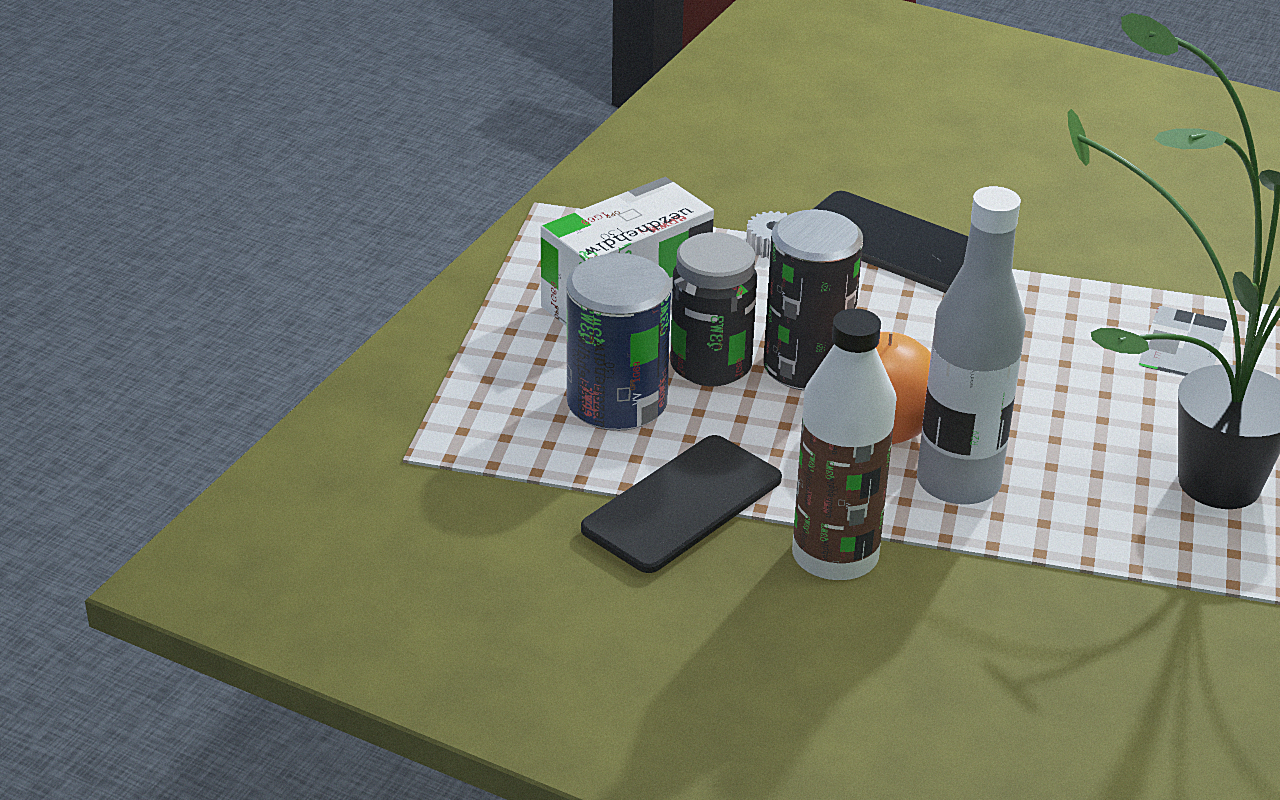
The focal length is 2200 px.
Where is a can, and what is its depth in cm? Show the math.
Location: (808, 291)
Edge pixels: (767, 297), (856, 303)
Size in the image = √((856 − 767)² + (303 − 297)²) = 89 px
Physical size ≈ 6.4 cm
Depth = focal length × physical size ÷ size in the image = 2200 × 6.4 ÷ 89 = 158.2 cm
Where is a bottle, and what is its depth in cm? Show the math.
Location: (844, 453)
Edge pixels: (800, 440), (890, 448)
Size in the image = √((890 − 800)² + (448 − 440)²) = 90 px
Physical size ≈ 5.8 cm
Depth = focal length × physical size ÷ size in the image = 2200 × 5.8 ÷ 90 = 141.8 cm
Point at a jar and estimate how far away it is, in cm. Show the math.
Location: (713, 309)
Edge pixels: (708, 385), (717, 233)
Size in the image = √((717 − 708)² + (385 − 233)²) = 152 px
Physical size ≈ 11.2 cm
Depth = focal length × physical size ÷ size in the image = 2200 × 11.2 ÷ 152 = 162.1 cm
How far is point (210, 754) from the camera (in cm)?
236.0
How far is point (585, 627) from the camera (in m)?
1.428
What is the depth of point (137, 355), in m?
2.936
